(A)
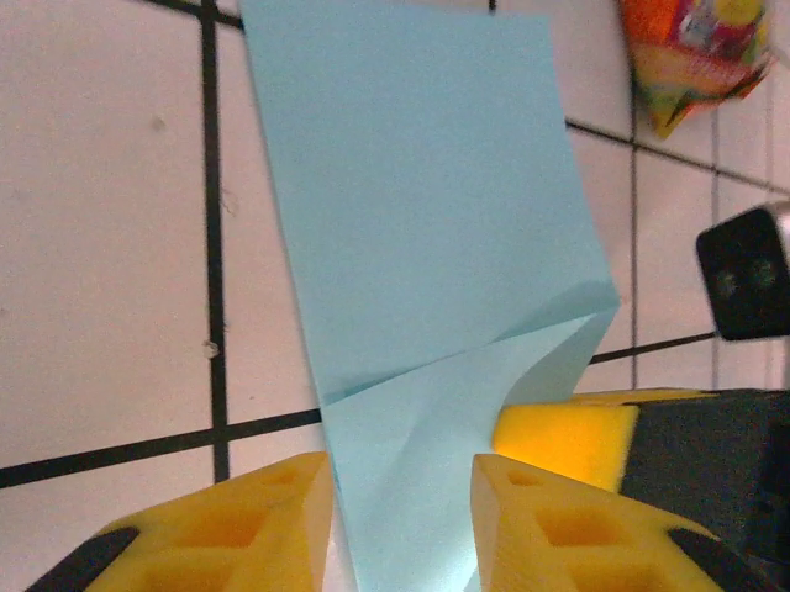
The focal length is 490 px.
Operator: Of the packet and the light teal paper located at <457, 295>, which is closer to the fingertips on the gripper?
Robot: light teal paper
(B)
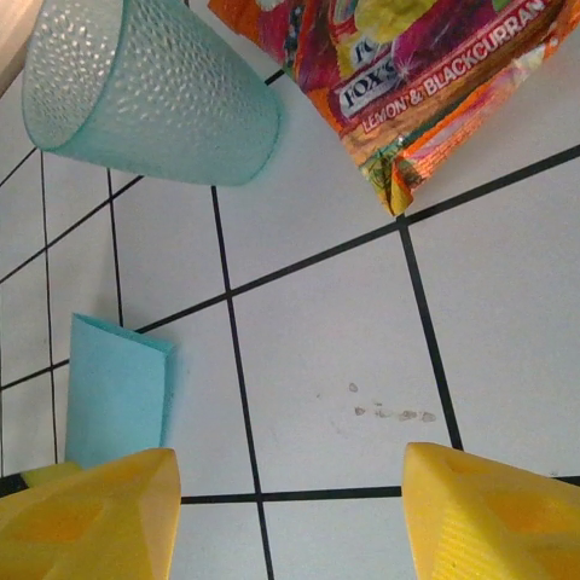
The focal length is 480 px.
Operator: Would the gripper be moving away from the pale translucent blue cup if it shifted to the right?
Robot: Yes.
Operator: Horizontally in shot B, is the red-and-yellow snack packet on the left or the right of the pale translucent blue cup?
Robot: right
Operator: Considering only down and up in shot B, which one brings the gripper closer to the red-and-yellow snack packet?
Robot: up
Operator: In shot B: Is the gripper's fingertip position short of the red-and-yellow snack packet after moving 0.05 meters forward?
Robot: Yes.
